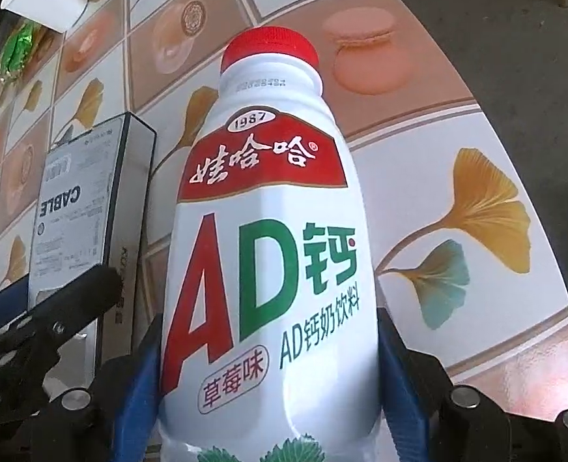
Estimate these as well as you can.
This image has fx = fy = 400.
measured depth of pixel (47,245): 19.6 centimeters.
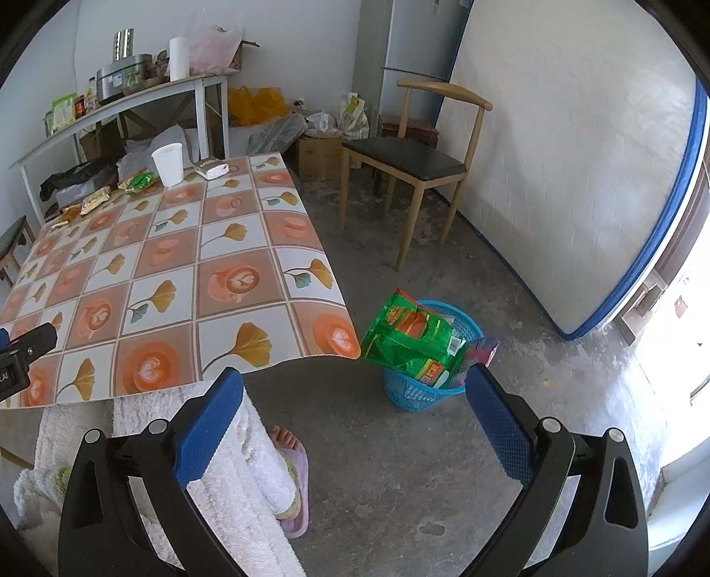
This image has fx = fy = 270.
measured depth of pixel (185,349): 22.0 centimeters.
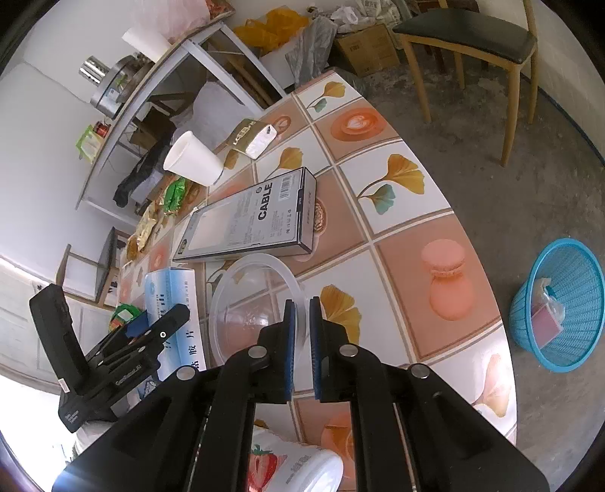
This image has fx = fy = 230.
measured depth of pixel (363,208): 19.4 centimeters.
